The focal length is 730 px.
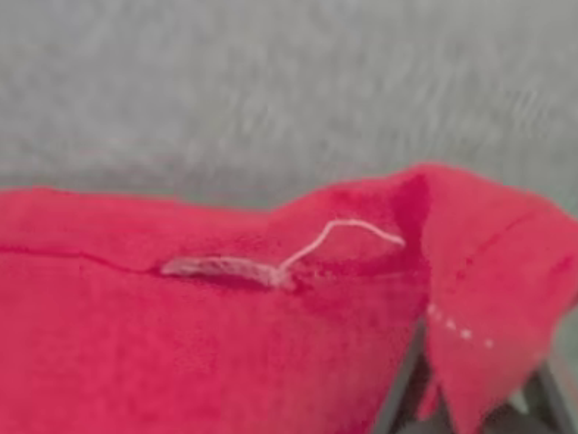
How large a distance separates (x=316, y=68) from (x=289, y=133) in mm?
16

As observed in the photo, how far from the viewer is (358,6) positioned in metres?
0.161

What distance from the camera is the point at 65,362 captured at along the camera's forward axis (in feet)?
0.517

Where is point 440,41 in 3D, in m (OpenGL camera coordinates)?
(0.032, 0.038, -0.155)

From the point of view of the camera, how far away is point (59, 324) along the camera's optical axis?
16.0cm

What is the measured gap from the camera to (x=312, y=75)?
15.9 cm

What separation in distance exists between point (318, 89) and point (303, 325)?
0.166 feet

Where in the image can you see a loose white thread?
(281, 271)

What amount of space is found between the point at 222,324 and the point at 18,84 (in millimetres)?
71

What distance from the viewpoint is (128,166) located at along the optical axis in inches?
6.38

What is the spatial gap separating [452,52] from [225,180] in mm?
55

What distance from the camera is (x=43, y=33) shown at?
0.175 metres

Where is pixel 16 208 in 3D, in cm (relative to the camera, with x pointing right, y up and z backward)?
(-5.6, 0.2, -16.8)

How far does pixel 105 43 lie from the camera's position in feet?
0.561

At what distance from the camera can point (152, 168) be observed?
0.527ft
